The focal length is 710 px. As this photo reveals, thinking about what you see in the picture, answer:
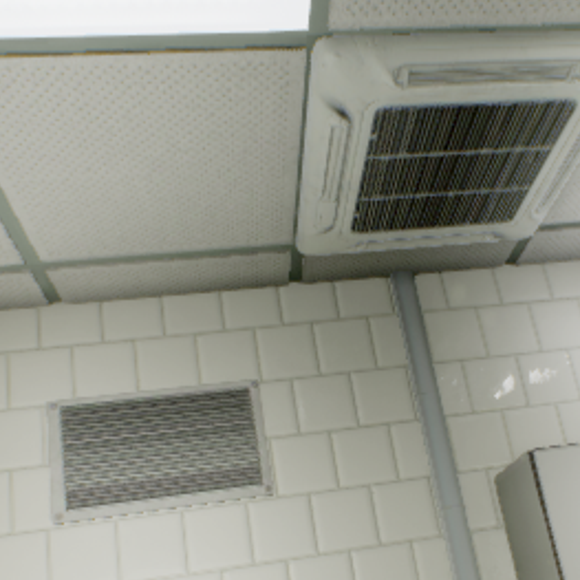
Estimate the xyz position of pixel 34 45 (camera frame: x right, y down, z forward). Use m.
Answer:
(-0.63, -0.59, 2.02)

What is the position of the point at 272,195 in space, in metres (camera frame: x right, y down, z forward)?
(-0.05, -0.31, 2.63)

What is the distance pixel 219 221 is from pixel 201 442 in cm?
86

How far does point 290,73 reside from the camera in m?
2.17

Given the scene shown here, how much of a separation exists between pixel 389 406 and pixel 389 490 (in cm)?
37

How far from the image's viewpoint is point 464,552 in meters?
2.59

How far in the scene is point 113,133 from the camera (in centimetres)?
229

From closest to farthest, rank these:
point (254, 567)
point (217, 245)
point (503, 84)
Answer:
point (503, 84), point (254, 567), point (217, 245)

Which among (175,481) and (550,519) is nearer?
(550,519)

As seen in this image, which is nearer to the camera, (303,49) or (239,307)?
(303,49)

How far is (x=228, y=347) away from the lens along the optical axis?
304 centimetres

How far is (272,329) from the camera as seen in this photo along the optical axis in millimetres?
3089

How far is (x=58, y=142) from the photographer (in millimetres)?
2298

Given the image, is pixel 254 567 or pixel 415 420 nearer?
pixel 254 567

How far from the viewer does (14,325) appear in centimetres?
305

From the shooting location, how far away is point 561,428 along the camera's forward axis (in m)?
2.91

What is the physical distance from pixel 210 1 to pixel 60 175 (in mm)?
794

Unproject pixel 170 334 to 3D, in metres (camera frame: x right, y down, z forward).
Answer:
(-0.49, 0.21, 3.06)

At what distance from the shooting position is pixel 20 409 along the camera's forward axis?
287 cm

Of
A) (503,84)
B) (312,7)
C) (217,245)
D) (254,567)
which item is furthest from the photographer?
(217,245)

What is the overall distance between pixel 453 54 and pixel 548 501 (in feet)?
4.83

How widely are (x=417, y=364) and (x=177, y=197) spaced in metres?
1.19

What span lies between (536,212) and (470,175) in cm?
44
